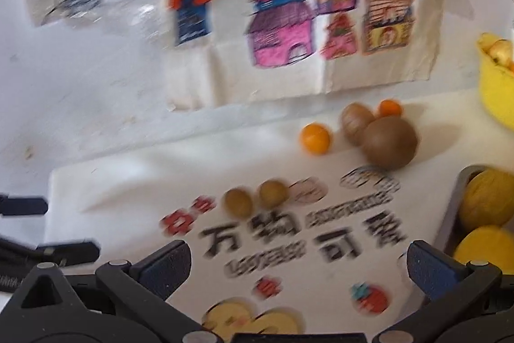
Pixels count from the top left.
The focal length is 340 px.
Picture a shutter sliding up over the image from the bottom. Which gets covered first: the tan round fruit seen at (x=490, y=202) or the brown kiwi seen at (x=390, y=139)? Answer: The tan round fruit.
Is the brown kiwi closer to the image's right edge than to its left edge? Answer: Yes.
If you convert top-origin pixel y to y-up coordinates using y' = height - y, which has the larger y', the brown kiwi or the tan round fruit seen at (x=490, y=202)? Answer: The brown kiwi.
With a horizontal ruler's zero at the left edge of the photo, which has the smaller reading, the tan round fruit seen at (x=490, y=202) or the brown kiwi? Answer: The brown kiwi.
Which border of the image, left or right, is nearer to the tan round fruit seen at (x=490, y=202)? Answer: Right.
